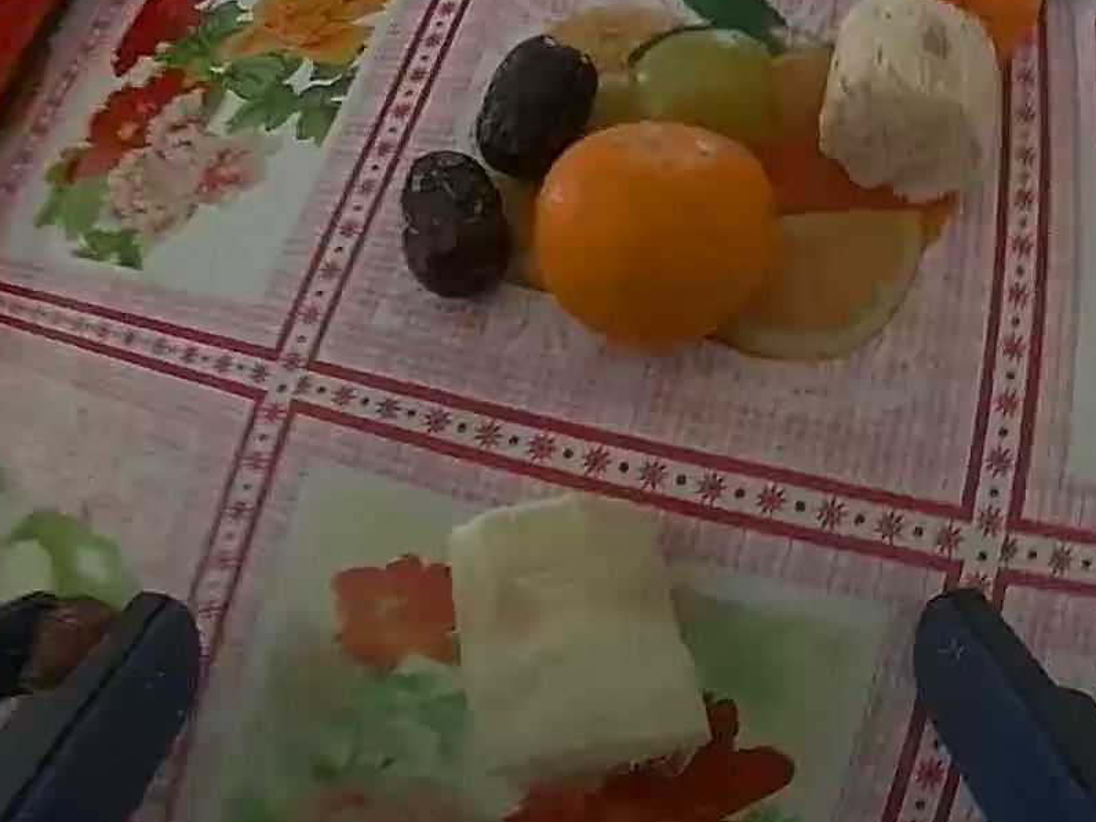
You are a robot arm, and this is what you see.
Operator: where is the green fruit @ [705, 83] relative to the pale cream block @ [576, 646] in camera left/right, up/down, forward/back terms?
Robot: 2.2cm to the right / 8.0cm up / 3.1cm forward
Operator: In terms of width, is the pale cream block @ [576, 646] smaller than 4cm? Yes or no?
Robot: yes
